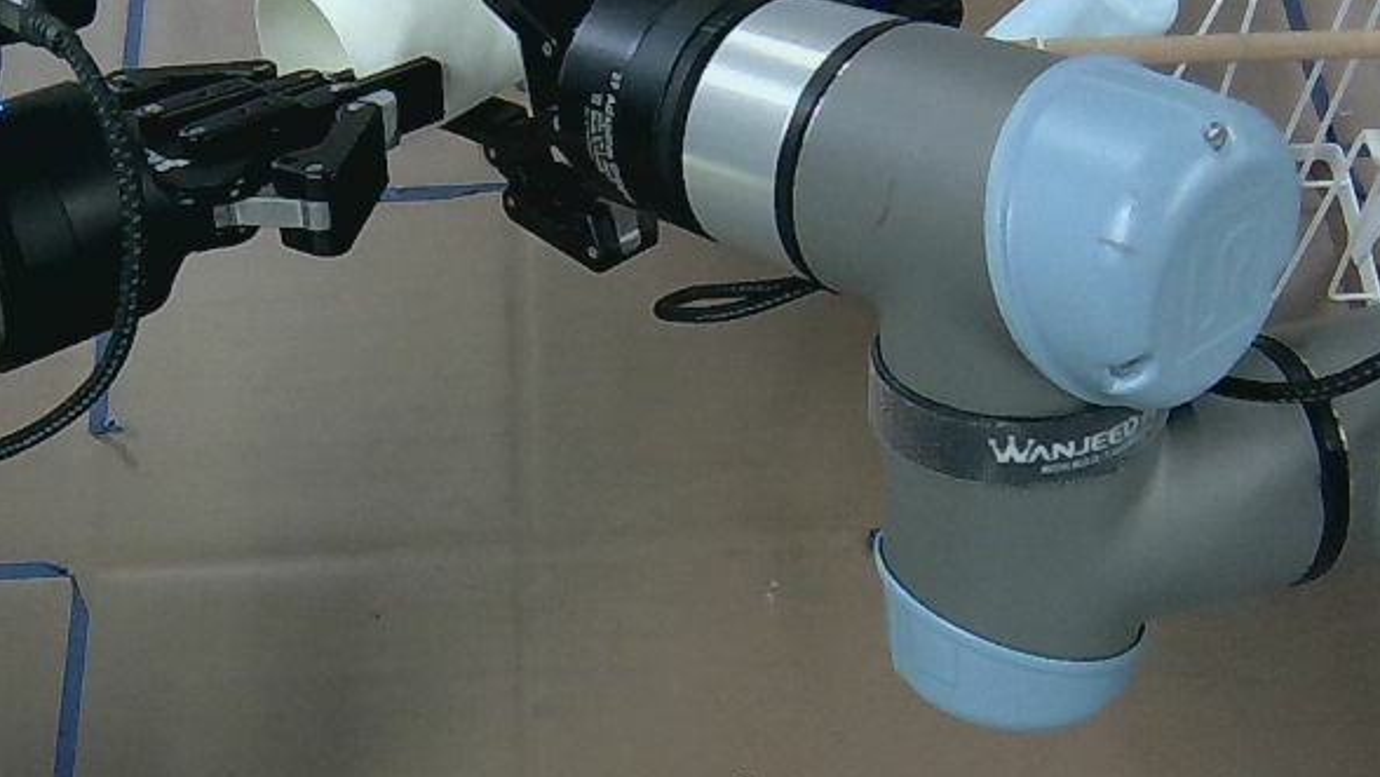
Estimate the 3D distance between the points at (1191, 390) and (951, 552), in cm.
8.1
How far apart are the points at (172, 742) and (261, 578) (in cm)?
10.1
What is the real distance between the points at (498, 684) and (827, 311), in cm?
29.2
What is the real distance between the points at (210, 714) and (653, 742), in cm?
23.1
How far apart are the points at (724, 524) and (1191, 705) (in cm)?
25.3
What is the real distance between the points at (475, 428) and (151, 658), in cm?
21.8
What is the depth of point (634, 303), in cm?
94.8
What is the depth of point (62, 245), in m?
0.466
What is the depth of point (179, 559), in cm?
89.6
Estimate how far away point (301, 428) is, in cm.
92.7
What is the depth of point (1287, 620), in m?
0.842
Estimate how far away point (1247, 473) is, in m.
0.450
